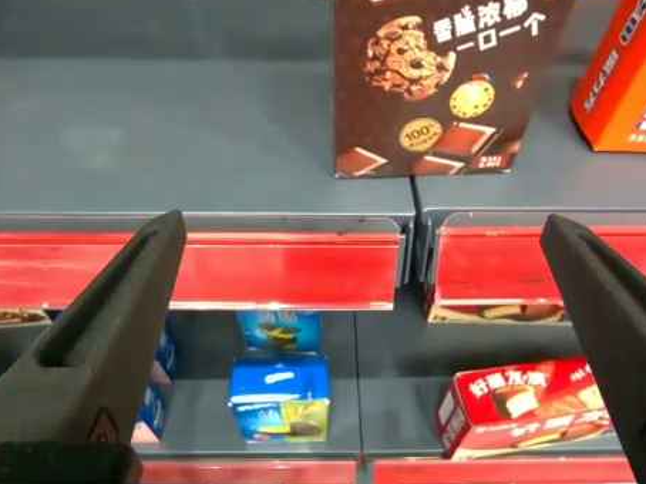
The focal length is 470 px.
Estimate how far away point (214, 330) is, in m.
0.616
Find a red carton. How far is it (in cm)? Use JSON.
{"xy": [517, 406], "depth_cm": 44.7}
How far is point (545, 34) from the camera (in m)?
0.179
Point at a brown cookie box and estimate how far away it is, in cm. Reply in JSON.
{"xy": [436, 41], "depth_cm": 17.9}
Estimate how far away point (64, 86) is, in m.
0.288
